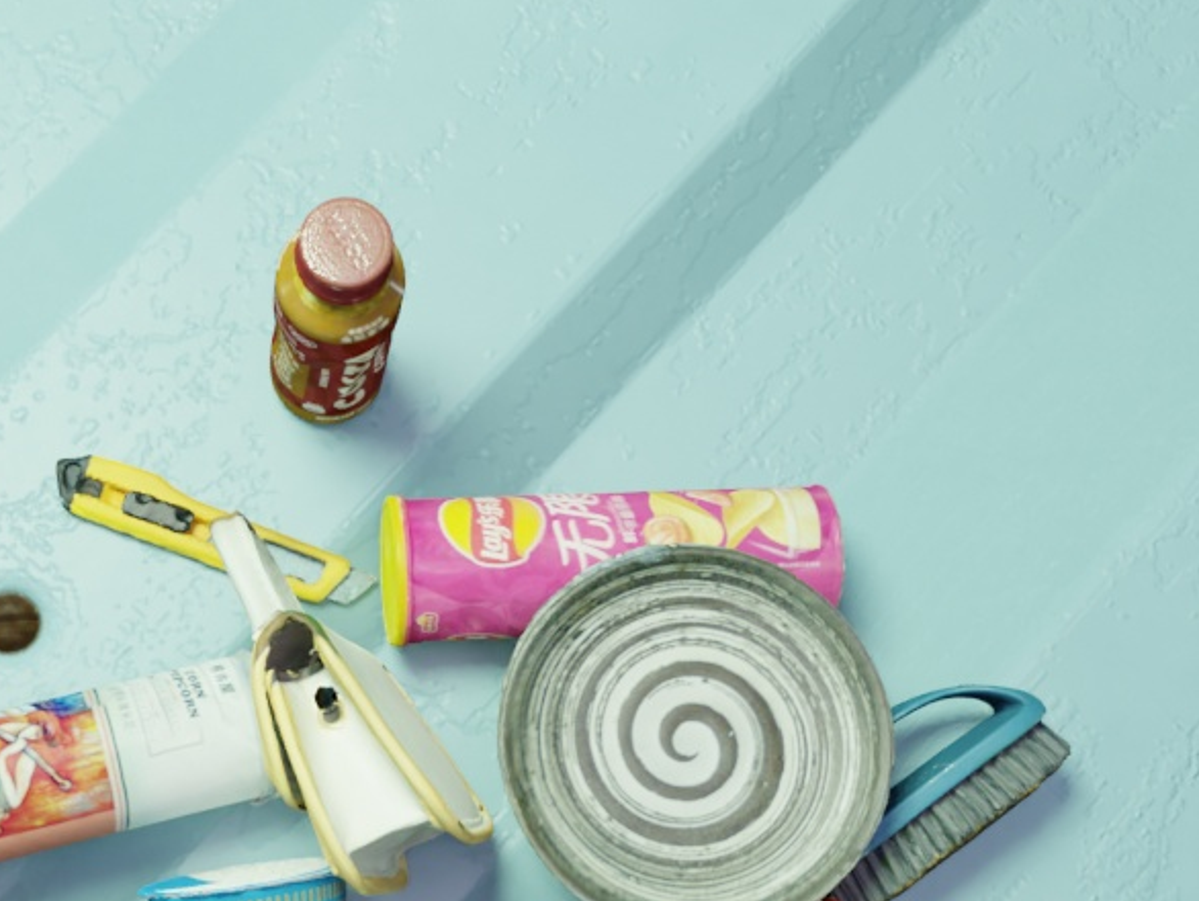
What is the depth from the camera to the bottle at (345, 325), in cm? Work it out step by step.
Opposite edges: (344, 197), (331, 424)
Physical size across the view ≈ 10.3 cm
Apparent size = sqrt((344 - 331)^2 + (424 - 197)^2) = 227 px
Focal length ≈ 1880 px
Distance from the camera = focal length * physical size / apparent size = 1880 * 10.3 / 227 = 85.3 cm
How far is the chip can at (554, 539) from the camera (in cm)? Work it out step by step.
Opposite edges: (380, 571), (844, 556)
Physical size across the view ≈ 22.1 cm
Apparent size = sqrt((844 - 380)^2 + (571 - 556)^2) = 464 px
Distance from the camera = focal length * physical size / apparent size = 1880 * 22.1 / 464 = 89.5 cm
